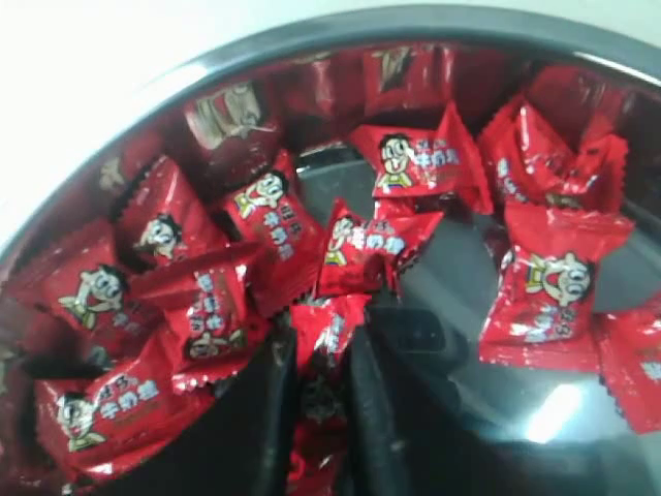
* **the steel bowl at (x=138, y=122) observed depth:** 127 millimetres
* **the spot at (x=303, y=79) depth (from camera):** 130 millimetres
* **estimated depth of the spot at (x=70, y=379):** 141 millimetres
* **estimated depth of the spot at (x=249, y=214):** 136 millimetres
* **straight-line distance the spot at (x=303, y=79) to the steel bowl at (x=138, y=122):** 42 millimetres
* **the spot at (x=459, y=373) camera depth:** 137 millimetres
